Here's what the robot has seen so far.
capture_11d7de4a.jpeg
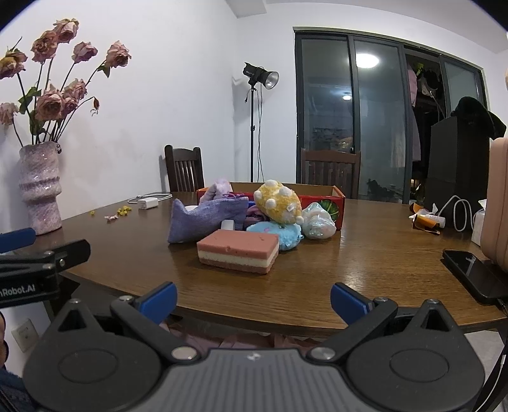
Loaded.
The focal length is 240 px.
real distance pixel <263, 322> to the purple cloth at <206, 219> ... 21 cm
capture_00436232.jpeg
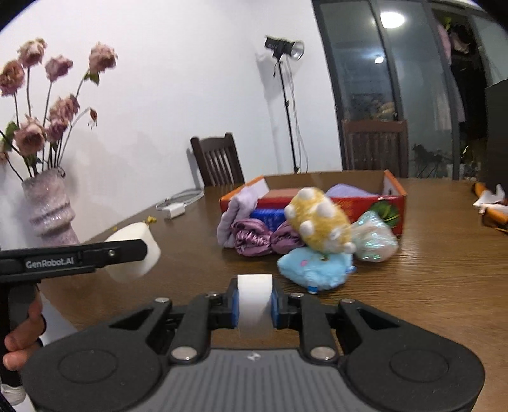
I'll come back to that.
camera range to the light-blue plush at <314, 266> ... 25 cm
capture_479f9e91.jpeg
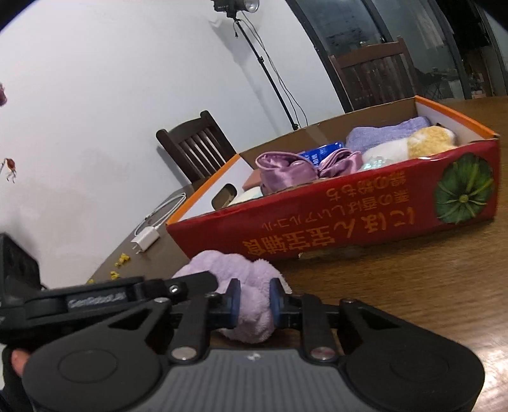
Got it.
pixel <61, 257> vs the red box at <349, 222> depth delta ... 30 cm
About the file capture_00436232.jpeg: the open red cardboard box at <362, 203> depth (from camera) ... 33 cm
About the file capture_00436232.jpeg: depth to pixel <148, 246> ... 19 cm
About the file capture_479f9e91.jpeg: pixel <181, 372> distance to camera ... 5 cm
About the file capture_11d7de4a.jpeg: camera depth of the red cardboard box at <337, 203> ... 46 cm
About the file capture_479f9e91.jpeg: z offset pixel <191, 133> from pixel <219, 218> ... 71 cm
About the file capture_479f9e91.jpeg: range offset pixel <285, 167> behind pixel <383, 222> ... 3 cm
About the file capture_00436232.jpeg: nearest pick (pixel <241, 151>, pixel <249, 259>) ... Pixel <249, 259>
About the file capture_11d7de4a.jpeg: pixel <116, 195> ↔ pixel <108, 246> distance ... 56 cm
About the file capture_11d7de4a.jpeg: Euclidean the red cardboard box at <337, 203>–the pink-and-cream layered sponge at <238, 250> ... 26 cm
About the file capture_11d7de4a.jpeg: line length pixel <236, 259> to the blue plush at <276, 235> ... 8 cm
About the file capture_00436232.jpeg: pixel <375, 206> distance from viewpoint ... 33 cm
